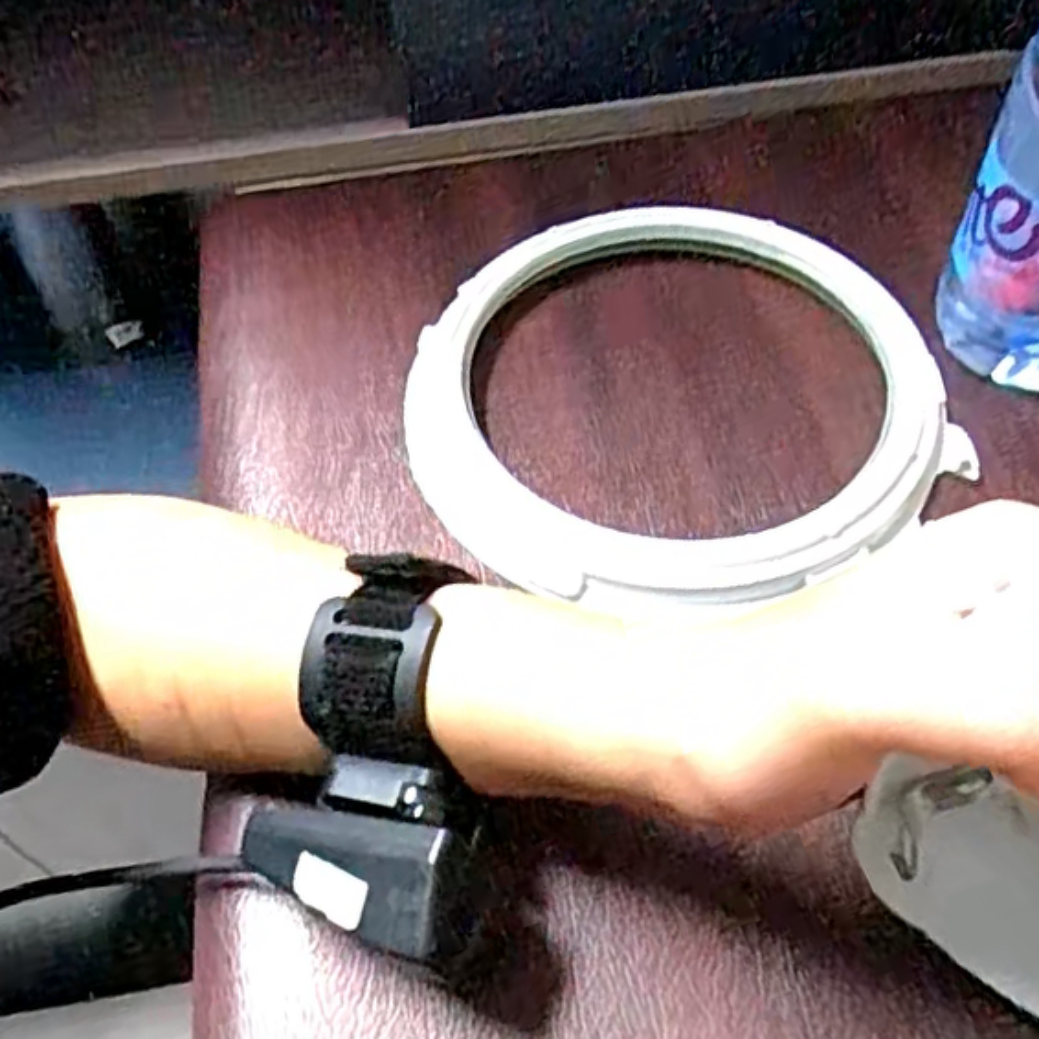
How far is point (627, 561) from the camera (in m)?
0.382
